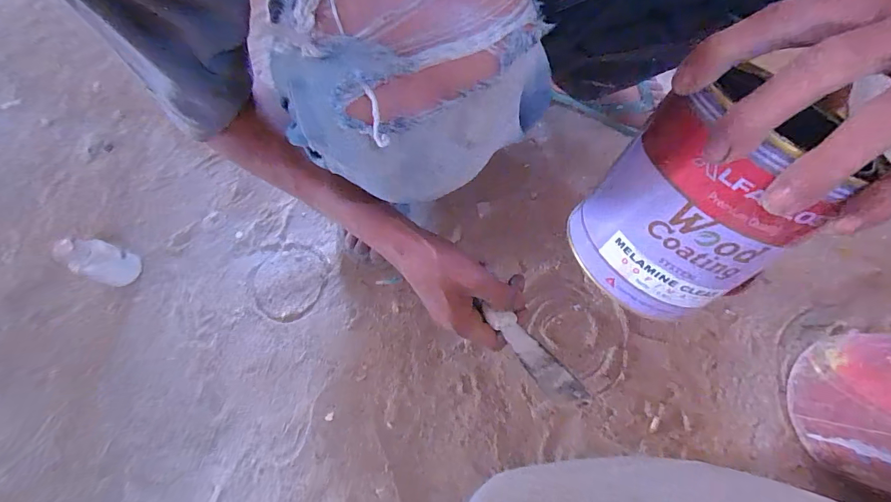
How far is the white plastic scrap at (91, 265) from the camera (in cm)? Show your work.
Edges: (53, 244), (140, 275)
Physical size: about 12.7 cm
Size in the image = sqrt((140 - 53)^2 + (275 - 244)^2) = 92 px
Focal length: about 410 px
Distance from the camera = focal length * physical size / size in the image = 410 * 12.7 / 92 = 56.6 cm
